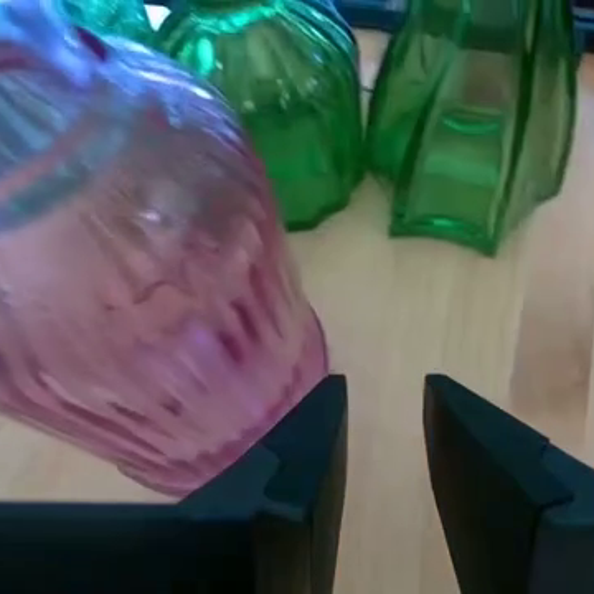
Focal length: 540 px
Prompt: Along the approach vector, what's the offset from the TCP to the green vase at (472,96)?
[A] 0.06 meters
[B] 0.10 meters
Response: A

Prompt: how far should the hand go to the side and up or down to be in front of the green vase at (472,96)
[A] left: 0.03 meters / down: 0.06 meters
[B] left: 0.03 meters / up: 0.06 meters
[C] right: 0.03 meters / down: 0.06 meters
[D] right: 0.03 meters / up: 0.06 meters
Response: D

